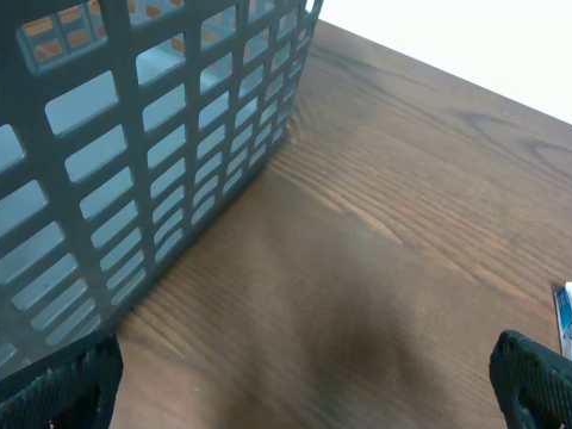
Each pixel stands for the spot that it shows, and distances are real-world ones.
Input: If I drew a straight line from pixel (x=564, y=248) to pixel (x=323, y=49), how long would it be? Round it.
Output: 40 cm
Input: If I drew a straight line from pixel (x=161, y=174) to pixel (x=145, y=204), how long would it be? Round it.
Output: 2 cm
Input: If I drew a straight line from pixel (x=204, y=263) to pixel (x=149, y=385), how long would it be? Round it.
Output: 10 cm
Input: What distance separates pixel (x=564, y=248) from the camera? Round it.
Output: 37 cm
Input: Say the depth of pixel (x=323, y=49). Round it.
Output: 55 cm
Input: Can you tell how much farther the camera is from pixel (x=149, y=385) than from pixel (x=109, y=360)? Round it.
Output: 15 cm
